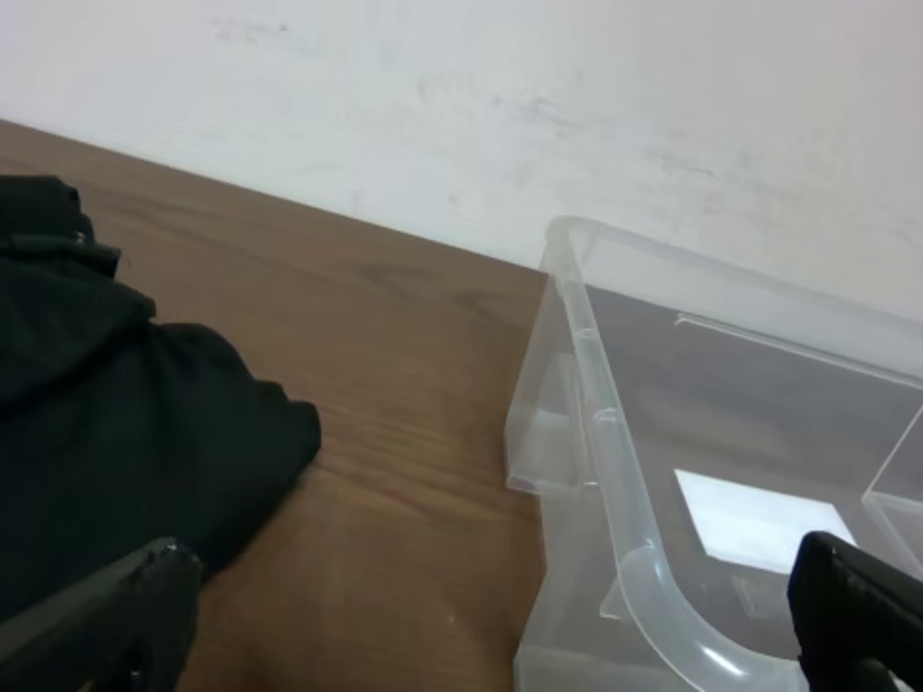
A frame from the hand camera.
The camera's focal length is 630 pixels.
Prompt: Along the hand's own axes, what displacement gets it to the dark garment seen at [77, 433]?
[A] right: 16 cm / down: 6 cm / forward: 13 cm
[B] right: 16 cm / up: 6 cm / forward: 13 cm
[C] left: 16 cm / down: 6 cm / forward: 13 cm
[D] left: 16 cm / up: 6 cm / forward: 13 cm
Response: C

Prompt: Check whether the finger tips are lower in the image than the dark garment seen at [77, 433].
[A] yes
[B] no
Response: A

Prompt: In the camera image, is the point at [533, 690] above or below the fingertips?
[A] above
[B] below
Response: B

